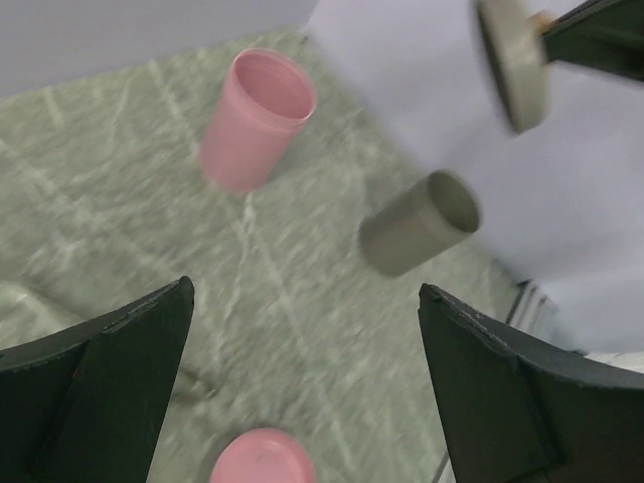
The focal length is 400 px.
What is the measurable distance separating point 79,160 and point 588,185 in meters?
0.77

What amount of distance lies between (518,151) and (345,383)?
51.1cm

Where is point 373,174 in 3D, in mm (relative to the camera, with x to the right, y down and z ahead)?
(97, -126, 717)

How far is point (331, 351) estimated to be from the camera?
523 millimetres

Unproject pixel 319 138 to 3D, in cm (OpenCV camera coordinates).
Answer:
(-0.2, -18.4, 68.5)

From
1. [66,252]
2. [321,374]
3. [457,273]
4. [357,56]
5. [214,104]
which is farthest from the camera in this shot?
[357,56]

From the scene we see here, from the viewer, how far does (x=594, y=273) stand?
73.3cm

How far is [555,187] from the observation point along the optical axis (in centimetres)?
69.5

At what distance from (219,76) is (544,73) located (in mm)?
511

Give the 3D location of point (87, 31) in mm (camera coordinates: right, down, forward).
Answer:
(-280, -255, 467)

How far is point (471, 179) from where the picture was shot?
781mm

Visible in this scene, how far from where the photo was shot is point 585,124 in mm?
621

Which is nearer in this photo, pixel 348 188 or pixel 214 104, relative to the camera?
pixel 214 104

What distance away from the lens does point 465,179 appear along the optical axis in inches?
31.03

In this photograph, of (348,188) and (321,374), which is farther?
(348,188)

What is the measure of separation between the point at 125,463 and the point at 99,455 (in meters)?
0.01

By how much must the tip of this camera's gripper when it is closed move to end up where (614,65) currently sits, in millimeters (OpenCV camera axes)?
(219, -147, 133)

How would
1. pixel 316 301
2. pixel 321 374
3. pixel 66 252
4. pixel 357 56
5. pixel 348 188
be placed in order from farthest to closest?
pixel 357 56, pixel 348 188, pixel 316 301, pixel 321 374, pixel 66 252

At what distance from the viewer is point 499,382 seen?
0.08 meters

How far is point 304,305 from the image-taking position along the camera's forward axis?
53.3 centimetres

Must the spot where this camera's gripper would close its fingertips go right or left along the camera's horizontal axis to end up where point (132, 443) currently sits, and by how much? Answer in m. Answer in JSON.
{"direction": "left", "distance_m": 0.044}

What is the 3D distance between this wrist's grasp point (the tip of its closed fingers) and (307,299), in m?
0.39

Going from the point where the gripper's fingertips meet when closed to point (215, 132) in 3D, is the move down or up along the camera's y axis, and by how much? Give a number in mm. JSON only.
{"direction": "up", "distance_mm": 156}

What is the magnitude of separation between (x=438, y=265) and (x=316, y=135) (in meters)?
0.31

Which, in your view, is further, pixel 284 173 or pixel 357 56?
pixel 357 56

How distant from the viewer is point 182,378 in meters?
0.42

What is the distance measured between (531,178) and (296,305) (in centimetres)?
49.8
